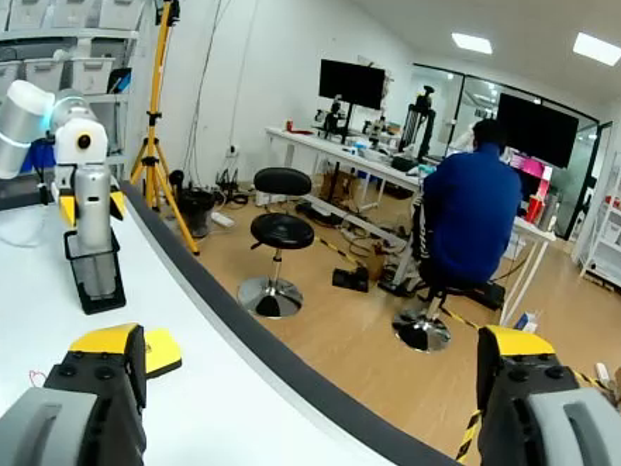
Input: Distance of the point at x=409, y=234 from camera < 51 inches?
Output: no
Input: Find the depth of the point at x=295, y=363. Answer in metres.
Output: about 0.365 metres
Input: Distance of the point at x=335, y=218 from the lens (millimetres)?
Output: about 2831 millimetres
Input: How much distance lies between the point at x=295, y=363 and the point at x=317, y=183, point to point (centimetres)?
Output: about 348.2 centimetres
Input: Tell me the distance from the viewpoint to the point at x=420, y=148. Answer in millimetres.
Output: about 4070 millimetres
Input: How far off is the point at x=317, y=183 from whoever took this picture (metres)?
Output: about 3.752 metres
